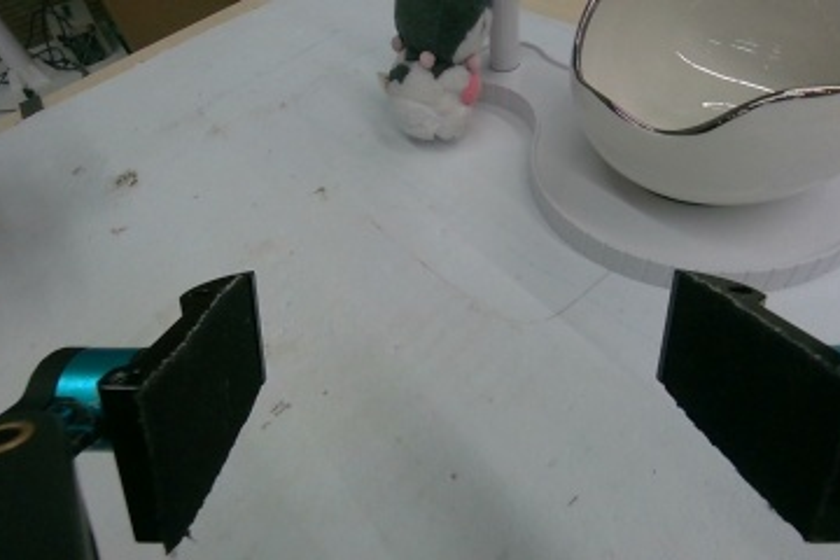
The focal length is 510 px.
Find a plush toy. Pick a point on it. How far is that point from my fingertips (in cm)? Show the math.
Where the fingertips would meet: pixel (447, 309), depth ≈ 11.2 cm
Plush toy: pixel (430, 82), depth ≈ 29.3 cm
Forward = object depth - fingertip depth = 29.3 - 11.2 = 18.1 cm
Right of the fingertips ≈ 0.4 cm
Down from the fingertips ≈ -12.0 cm
Total distance = √(forward² + right² + down²) = √(18.1² + 0.4² + (-12.0)²) = 21.7 cm
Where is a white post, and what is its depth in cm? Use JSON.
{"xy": [505, 59], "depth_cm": 34.0}
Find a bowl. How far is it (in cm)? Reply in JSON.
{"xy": [687, 87], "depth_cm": 26.9}
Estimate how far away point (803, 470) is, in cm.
7.1
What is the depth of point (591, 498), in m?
0.183
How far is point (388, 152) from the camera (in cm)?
32.7
